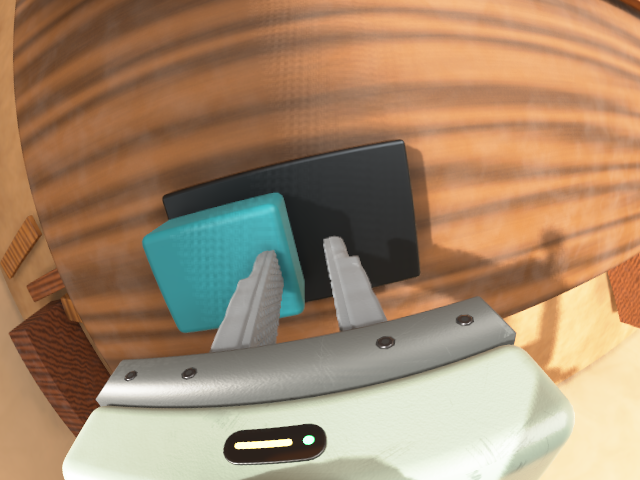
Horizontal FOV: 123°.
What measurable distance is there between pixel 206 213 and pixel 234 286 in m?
0.055

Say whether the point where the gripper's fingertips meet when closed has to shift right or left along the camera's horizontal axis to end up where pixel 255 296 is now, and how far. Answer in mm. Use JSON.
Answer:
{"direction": "left", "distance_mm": 18}

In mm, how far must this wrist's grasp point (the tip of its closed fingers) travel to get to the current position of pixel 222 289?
57

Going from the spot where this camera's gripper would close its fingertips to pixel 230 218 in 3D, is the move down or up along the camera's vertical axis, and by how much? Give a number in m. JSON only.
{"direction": "up", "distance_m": 0.027}

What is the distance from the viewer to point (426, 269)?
0.276 meters

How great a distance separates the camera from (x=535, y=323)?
1313 mm

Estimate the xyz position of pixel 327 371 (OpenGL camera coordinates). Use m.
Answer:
(0.002, -0.029, -0.061)

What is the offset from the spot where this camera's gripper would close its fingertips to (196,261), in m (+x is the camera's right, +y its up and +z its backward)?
(-0.069, 0.000, 0.004)

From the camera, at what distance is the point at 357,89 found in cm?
22.1

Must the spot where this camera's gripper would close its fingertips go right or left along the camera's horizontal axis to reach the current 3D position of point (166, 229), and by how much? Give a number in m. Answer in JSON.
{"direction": "left", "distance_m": 0.091}

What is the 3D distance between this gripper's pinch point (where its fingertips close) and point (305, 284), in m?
0.065

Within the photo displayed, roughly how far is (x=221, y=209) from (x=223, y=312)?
0.071 m

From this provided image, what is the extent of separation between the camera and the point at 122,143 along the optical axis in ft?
0.721

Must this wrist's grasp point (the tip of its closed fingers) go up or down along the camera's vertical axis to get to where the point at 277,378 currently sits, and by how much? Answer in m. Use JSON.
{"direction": "down", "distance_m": 0.018}

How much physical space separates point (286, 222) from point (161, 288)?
101mm

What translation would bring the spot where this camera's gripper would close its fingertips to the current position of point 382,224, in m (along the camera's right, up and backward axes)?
(0.060, 0.026, -0.048)

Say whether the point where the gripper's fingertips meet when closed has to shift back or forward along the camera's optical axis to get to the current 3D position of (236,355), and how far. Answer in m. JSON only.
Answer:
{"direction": "back", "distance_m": 0.113}

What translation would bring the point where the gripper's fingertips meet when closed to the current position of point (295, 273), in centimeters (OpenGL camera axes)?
(-0.5, -0.8, -0.8)

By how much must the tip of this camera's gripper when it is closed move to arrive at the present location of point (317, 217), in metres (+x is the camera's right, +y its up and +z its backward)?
(0.009, 0.031, -0.043)

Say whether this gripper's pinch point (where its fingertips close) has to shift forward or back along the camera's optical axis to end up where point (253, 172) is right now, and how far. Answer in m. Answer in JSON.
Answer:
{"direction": "forward", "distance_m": 0.029}
